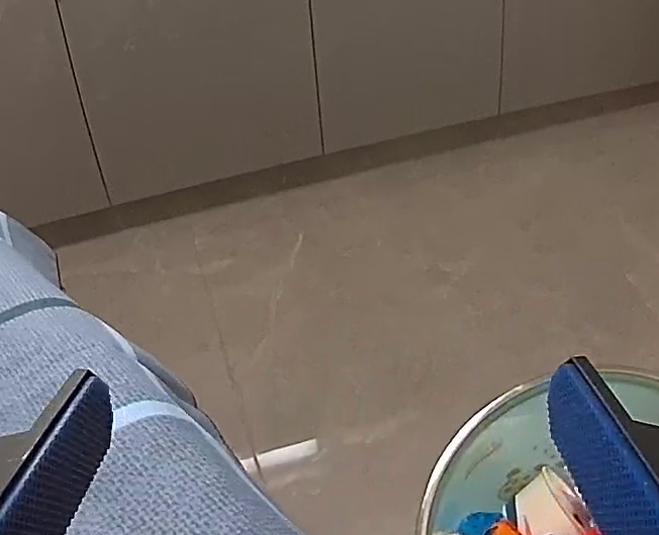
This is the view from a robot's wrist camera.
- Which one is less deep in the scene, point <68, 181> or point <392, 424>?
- Point <392, 424> is nearer the lens.
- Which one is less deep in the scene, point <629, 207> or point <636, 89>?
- Point <629, 207> is nearer the lens.
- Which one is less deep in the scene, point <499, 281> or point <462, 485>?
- Point <462, 485> is nearer the lens.
